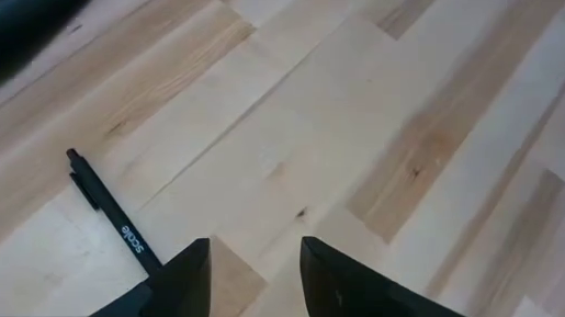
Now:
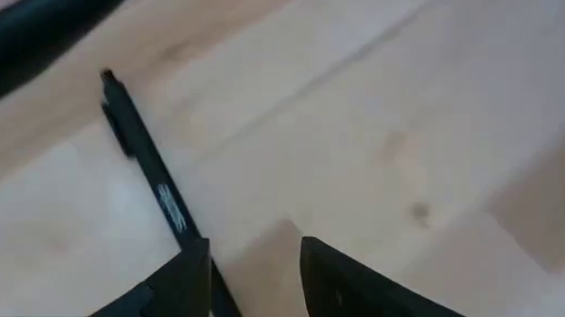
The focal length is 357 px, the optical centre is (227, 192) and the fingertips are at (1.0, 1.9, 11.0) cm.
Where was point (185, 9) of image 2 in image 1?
[123, 95]
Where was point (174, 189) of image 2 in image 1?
[133, 228]
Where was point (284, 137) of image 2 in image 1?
[205, 178]
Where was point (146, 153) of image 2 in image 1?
[109, 203]
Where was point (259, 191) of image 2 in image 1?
[193, 219]
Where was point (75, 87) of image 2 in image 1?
[49, 166]
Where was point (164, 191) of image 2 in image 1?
[126, 231]
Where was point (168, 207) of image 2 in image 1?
[131, 242]
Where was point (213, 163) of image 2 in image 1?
[158, 205]
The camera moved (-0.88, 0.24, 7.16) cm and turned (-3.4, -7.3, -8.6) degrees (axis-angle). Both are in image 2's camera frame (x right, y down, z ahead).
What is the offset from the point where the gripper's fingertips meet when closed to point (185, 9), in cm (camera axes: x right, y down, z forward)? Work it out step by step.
Match in image 1: (123, 95)
Lens distortion: small
With the camera's turn undone = (123, 95) rotated by (3.4, 7.3, 8.6) degrees = (186, 64)
Shift in y = 64 − 9 = 55 px
Pixels from centre = 64 − 192 = -128 px
Depth = (focal length × move down − pixels from centre × move ahead) ÷ shift = (357 × 0.24 − (-128) × 7.16) ÷ 55 = (85.68 − (-916.48)) ÷ 55 = 1002.16 ÷ 55 = 18.2 cm
Right of the camera = (x − centre x) × depth ÷ focal length = (185 − 227) × 18.2 ÷ 357 = -2.1 cm
Down from the camera = (y − centre y) × depth ÷ focal length = (9 − 192) × 18.2 ÷ 357 = -9.3 cm
Offset = (right, down, depth) − fingertips = (-2.1, -9.3, 18.2) − (1.0, 1.9, 11.0) = (-3.1, -11.2, 7.2) cm
If I closed now, would that point be between the fingertips? no
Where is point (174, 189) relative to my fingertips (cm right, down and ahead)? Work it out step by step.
Match in image 1: (133, 228)
Lens distortion: small
With the camera's turn undone = (133, 228) rotated by (3.4, 7.3, 8.6) degrees = (178, 195)
Shift in y = 195 − 189 = 6 px, too small to triangulate
Depth by eye ≈ 14.9 cm
Right of the camera = (x − centre x) × depth ÷ focal length = (174 − 227) × 14.9 ÷ 357 = -2.2 cm
Down from the camera = (y − centre y) × depth ÷ focal length = (189 − 192) × 14.9 ÷ 357 = -0.1 cm
Offset = (right, down, depth) − fingertips = (-2.2, -0.1, 14.9) − (1.0, 1.9, 11.0) = (-3.2, -2.0, 3.9) cm
If I closed now, would that point be between the fingertips? no
